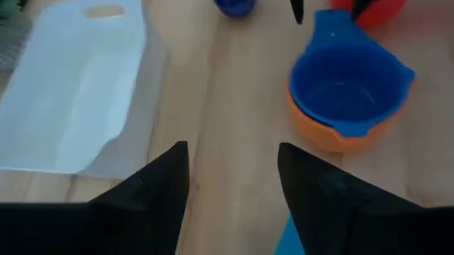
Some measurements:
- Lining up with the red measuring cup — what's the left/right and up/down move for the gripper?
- 0.149 m to the right and 0.064 m up, roughly.
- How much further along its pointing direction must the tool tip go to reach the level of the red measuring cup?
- Something like 0.170 m.
